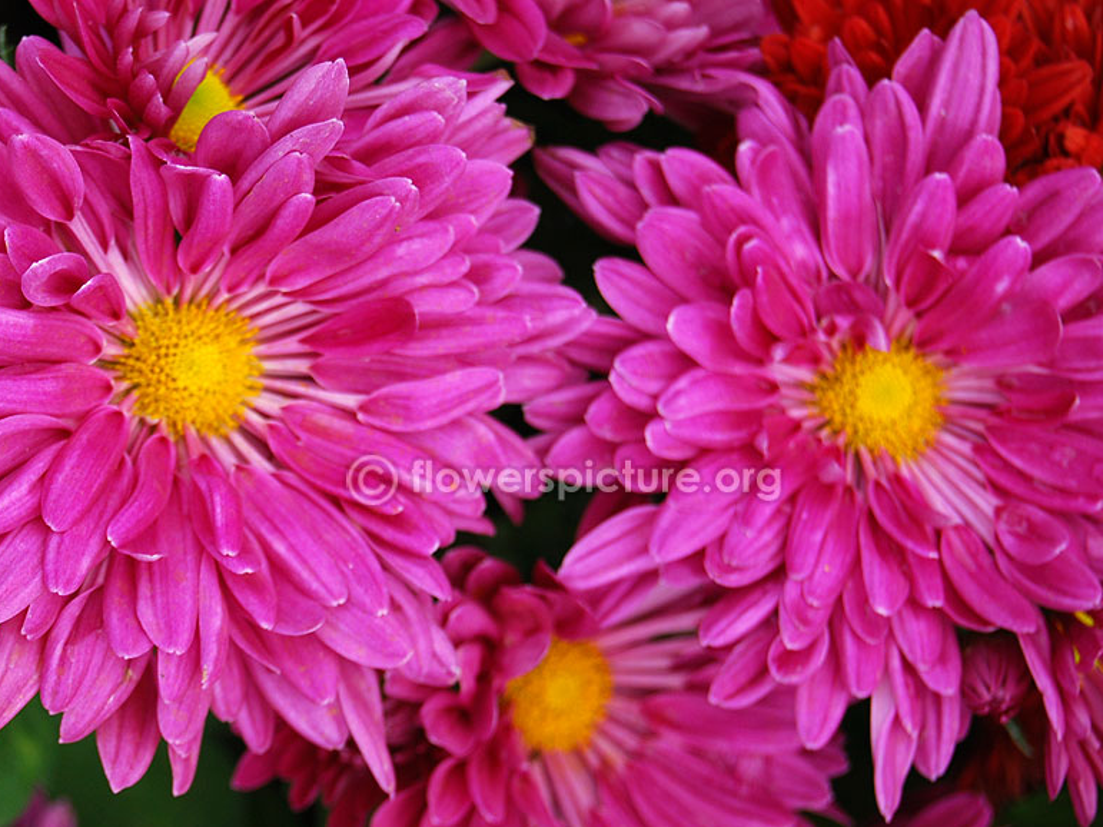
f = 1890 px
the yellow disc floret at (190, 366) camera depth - 17.7 centimetres
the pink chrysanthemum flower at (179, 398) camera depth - 17.6 centimetres
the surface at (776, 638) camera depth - 18.3 centimetres
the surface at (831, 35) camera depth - 18.6 centimetres
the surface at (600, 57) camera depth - 18.7 centimetres
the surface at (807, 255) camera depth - 18.0 centimetres
